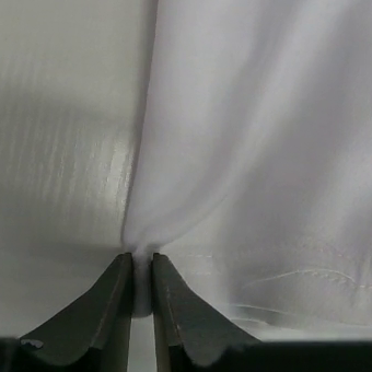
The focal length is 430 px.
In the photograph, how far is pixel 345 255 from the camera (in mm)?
165

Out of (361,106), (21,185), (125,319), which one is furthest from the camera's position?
(361,106)

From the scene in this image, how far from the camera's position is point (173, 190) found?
0.500 feet

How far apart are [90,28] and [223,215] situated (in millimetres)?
80

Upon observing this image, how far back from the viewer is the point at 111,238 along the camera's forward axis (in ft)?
0.495

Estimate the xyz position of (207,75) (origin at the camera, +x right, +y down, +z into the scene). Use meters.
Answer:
(0.006, -0.038, 0.152)

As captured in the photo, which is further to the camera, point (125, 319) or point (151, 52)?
point (151, 52)

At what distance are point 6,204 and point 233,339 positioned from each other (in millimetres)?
98

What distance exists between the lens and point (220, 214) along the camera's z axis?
159mm

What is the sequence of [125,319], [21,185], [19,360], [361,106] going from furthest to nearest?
[361,106]
[21,185]
[125,319]
[19,360]

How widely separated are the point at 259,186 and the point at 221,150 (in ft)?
0.067

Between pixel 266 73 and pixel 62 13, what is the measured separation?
0.074 metres

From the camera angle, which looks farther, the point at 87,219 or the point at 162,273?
the point at 87,219

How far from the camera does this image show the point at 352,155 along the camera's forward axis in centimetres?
16.4

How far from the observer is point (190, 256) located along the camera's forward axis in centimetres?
15.8

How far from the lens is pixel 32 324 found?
0.144 metres

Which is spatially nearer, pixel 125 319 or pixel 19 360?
pixel 19 360

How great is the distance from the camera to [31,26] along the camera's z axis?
0.467ft

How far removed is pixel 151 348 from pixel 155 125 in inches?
3.22

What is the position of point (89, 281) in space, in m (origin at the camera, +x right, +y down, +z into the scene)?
(-0.035, 0.034, 0.149)

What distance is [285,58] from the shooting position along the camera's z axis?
15.9cm

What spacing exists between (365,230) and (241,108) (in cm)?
6.5

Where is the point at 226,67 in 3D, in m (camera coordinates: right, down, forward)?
(0.013, -0.041, 0.154)
